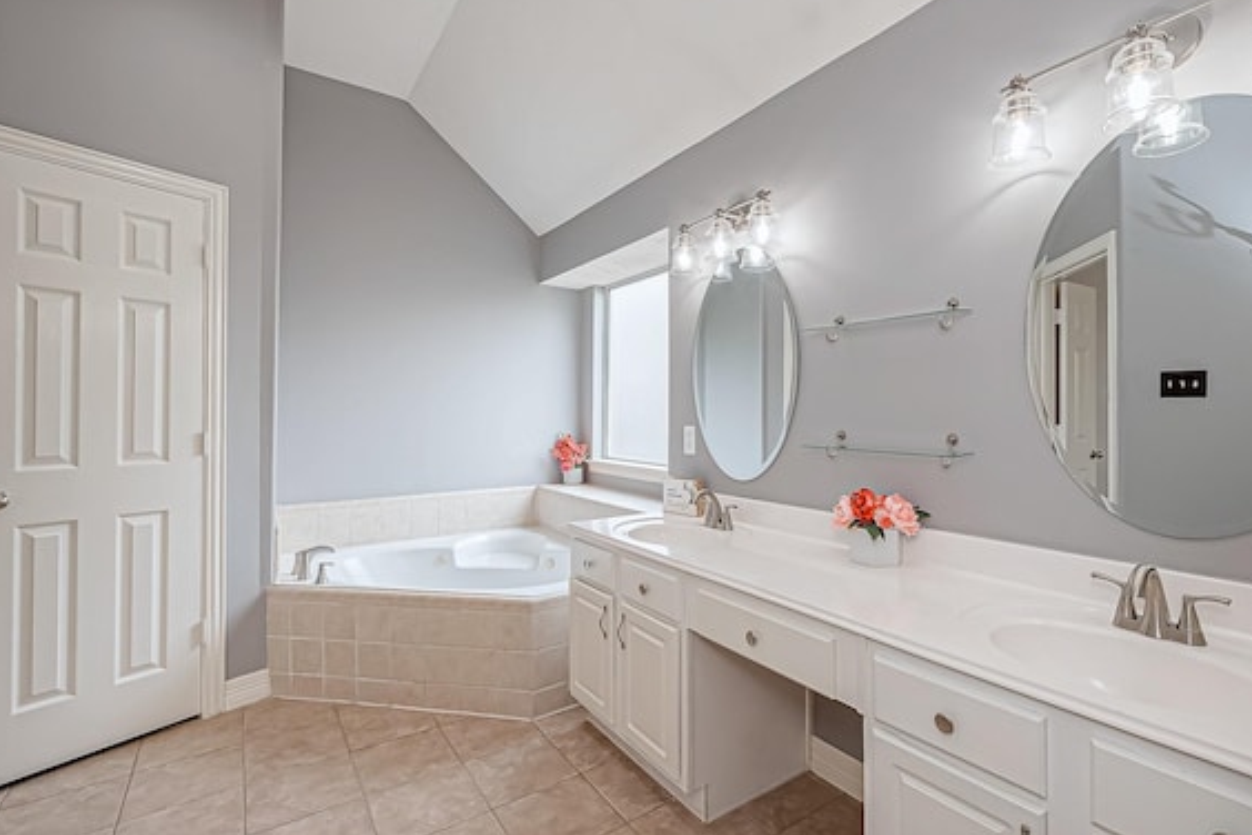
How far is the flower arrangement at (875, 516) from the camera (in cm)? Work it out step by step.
Opposite edges: (834, 506), (923, 524)
Actual span: about 26.6 cm
Apparent span = sqrt((923 - 834)^2 + (524 - 506)^2) = 91 px
Focal length: about 590 px
Distance from the camera = focal length * actual span / apparent span = 590 * 26.6 / 91 = 172.5 cm
